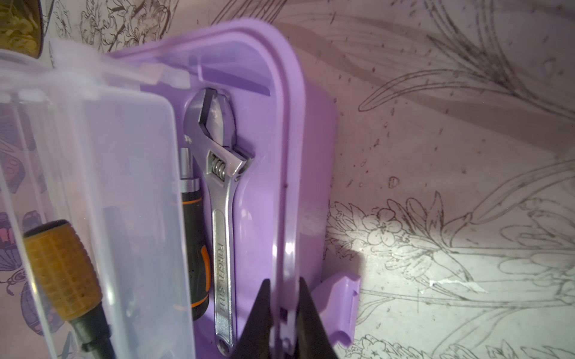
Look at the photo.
please estimate depth for pixel x=437, y=335
Options: 0.219 m | 0.412 m | 0.116 m
=> 0.116 m
Do you think pixel x=271, y=314 or pixel x=279, y=20 is closer to the camera?
Options: pixel x=279, y=20 | pixel x=271, y=314
=> pixel x=271, y=314
Checking: how far is pixel x=183, y=19 from my camera right now?
Options: 0.240 m | 0.168 m
=> 0.168 m
How far away from the viewer does pixel x=367, y=92 sit?
Options: 0.059 m | 0.406 m | 0.112 m | 0.213 m
=> 0.112 m
